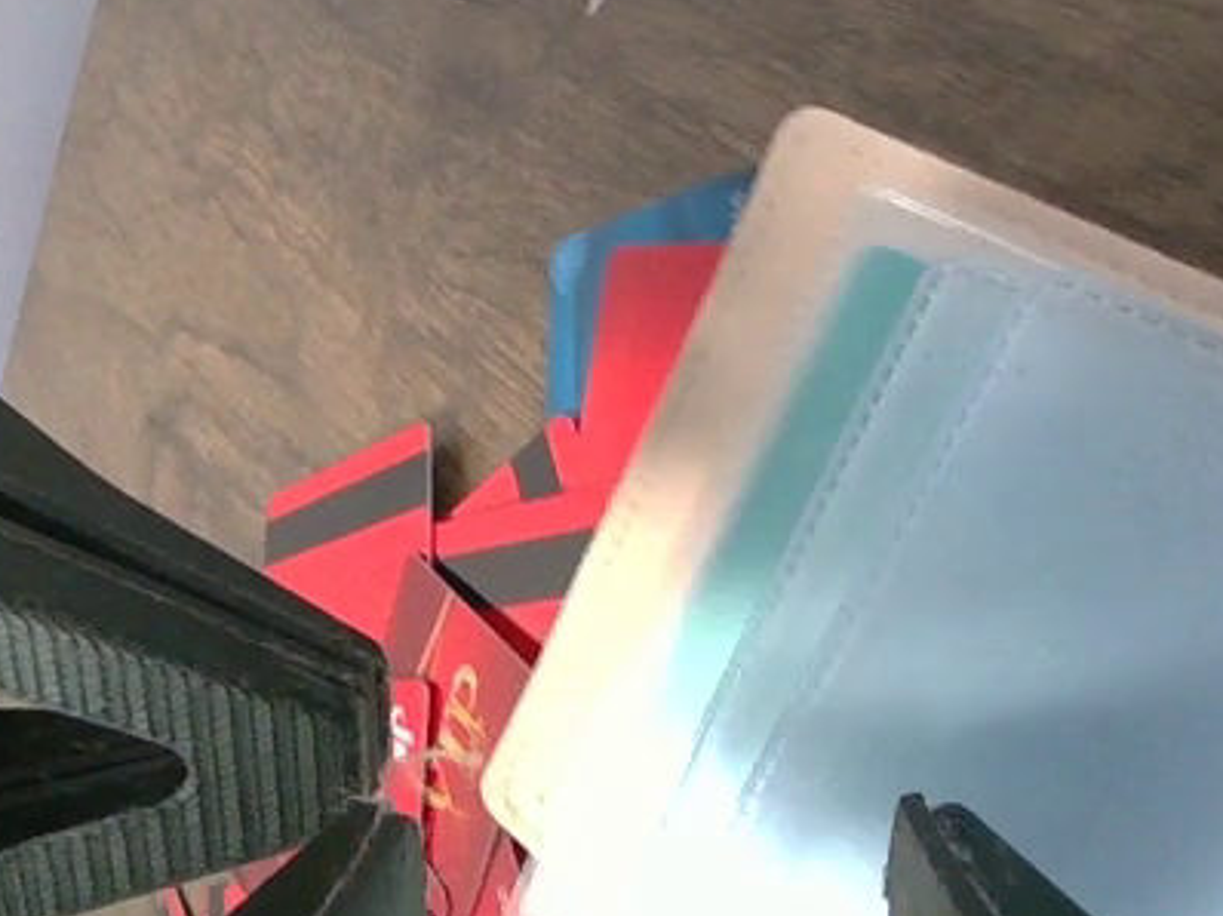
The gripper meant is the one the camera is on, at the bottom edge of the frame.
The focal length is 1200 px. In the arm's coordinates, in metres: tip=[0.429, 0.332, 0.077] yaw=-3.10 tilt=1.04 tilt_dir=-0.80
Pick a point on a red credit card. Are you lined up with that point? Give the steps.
Red credit card: at (440, 640)
Where the gripper would land if it went straight down: (1051, 842)
Error right in the picture ≈ -0.116 m
Error up in the picture ≈ 0.029 m
Picture right, in the arm's axes = (cos(yaw), sin(yaw)) = (cos(-3.10), sin(-3.10)) = (-0.999, -0.042)
Picture up, in the arm's axes = (-sin(yaw), cos(yaw)) = (0.042, -0.999)
Move = error right × picture right + error up × picture up = -0.116 × (-0.999, -0.042) + 0.029 × (0.042, -0.999) = (0.117, -0.024) m
Goal = tip + move = (0.429, 0.332) + (0.117, -0.024) = (0.546, 0.308) m
Length of the move = √(0.117² + (-0.024)²) = 0.119 m
Lined up (within 0.02 m)? 0.119 ≥ 0.02, so no
